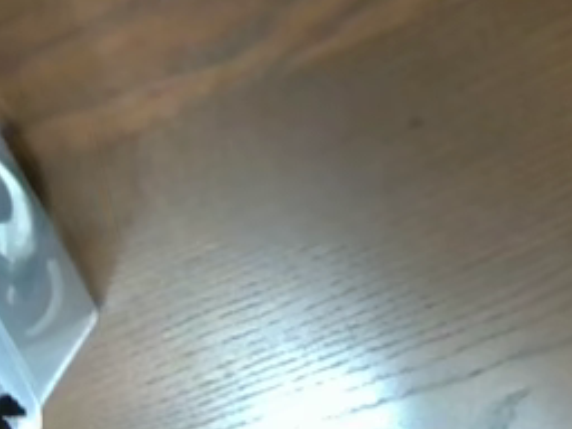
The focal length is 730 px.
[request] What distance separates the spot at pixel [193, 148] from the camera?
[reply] ~32.6 cm
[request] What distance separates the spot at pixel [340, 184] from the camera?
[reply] ~32.3 cm
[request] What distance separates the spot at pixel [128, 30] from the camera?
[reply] ~31.7 cm
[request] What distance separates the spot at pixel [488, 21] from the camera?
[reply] ~29.9 cm
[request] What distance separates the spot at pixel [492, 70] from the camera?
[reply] ~30.4 cm
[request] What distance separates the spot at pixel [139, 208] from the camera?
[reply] ~33.6 cm
